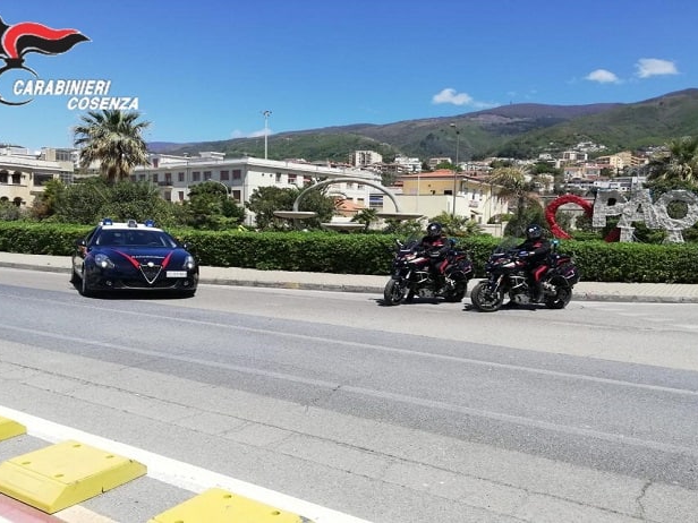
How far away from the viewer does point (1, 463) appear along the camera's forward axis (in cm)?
395

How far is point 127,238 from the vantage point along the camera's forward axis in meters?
12.9

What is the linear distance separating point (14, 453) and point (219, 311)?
6433 millimetres

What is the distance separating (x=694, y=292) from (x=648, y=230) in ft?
39.6

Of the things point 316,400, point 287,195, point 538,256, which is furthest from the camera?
point 287,195

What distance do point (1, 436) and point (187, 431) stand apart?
4.08 feet

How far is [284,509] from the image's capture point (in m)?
3.40

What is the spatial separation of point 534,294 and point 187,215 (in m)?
38.3

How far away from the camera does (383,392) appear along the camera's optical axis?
19.0 ft

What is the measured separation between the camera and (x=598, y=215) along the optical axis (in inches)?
923

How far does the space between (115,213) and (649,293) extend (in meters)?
21.6

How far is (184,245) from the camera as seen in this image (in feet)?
43.7

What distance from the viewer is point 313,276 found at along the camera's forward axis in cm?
1630

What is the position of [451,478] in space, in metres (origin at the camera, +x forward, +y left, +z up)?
(3.87, -0.63, -1.34)

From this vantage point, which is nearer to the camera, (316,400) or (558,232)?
(316,400)

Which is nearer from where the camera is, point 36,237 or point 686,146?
point 36,237

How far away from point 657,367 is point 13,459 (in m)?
6.42

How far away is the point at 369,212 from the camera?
3804cm

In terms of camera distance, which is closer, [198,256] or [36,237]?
[198,256]

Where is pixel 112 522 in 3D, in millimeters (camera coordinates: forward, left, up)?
(3239, 1203, -1331)

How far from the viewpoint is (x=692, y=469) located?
13.3 ft

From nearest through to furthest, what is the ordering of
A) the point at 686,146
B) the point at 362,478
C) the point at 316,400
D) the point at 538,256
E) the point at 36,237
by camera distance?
1. the point at 362,478
2. the point at 316,400
3. the point at 538,256
4. the point at 36,237
5. the point at 686,146

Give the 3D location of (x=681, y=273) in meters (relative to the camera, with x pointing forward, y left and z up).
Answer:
(15.90, -8.52, -0.31)
